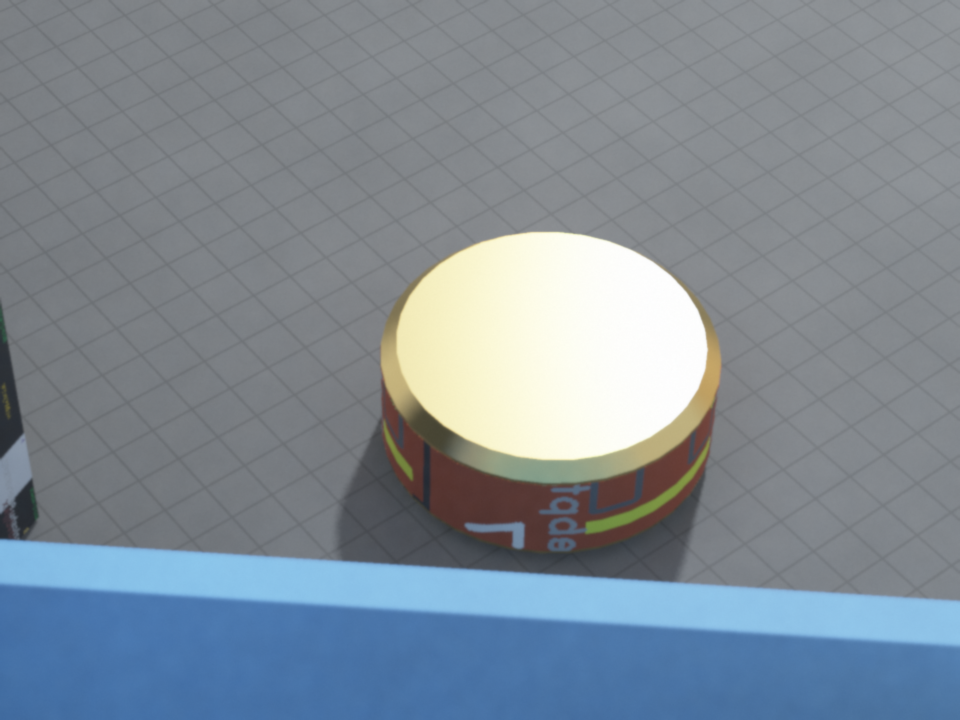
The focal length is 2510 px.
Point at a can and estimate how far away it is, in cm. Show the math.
Pixel: (548, 392)
Endpoints: (381, 393), (717, 393)
Span in pixels = 717 - 381 = 336 px
Physical span ≈ 8.3 cm
Distance from the camera = focal length × physical span / span in pixels = 2510 × 8.3 / 336 = 62.0 cm
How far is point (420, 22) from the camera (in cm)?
76.0
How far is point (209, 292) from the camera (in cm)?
68.2
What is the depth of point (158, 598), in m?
0.401
